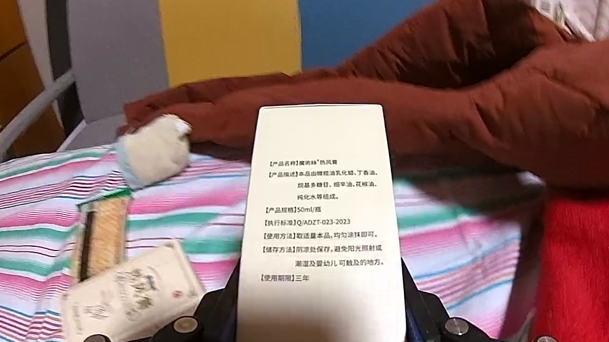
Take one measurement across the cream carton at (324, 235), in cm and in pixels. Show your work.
True size ≈ 4.8 cm
Edge pixels: (243, 235), (398, 235)
Size in the image = 398 - 243 = 155 px
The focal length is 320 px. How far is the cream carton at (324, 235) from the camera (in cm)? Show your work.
Distance from the camera = focal length × true size / size in the image = 320 × 4.8 / 155 = 9.9 cm
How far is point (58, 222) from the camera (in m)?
0.259
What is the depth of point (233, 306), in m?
0.085
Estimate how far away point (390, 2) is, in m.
0.711
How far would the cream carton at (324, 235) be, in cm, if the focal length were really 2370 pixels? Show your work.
Distance from the camera = focal length × true size / size in the image = 2370 × 4.8 / 155 = 73.4 cm
